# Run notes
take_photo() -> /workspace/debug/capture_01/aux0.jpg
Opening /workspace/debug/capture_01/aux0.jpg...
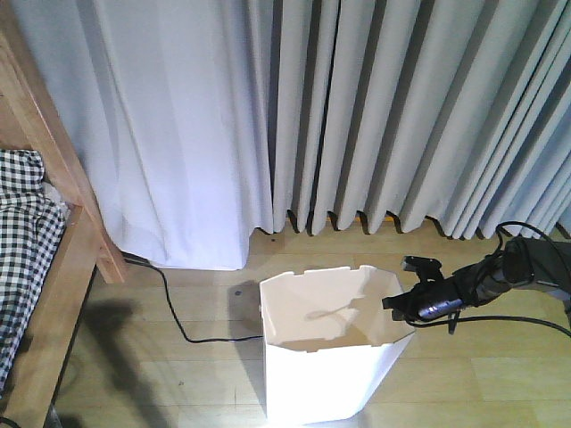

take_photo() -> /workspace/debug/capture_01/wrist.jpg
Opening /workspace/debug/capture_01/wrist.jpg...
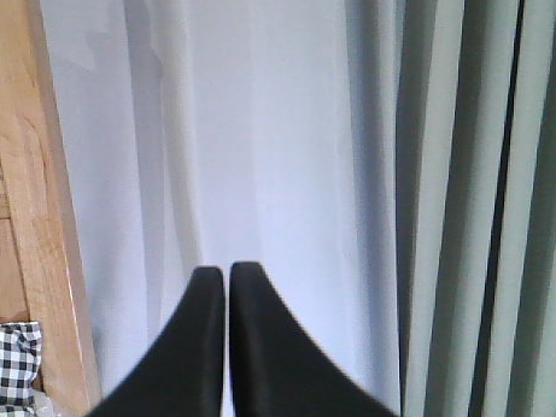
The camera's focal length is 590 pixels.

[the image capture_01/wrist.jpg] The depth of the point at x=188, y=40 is 73.8cm.
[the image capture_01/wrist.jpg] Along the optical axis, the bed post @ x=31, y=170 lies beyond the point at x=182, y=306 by 59.0cm.
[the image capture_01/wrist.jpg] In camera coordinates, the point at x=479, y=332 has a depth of 111.0cm.
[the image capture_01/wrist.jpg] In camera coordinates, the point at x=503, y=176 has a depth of 98.6cm.
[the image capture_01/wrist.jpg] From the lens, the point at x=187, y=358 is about 8.5cm away.
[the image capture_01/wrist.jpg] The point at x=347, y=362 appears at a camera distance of 93.3cm.
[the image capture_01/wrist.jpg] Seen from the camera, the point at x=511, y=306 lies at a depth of 106.2cm.
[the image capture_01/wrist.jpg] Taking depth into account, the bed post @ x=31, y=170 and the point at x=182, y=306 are 65.4cm apart.
